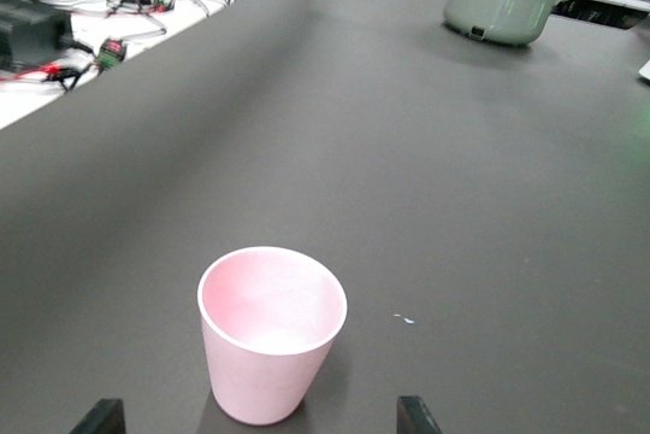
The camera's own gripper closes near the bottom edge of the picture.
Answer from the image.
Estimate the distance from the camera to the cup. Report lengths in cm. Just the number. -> 29.0
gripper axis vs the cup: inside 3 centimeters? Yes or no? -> yes
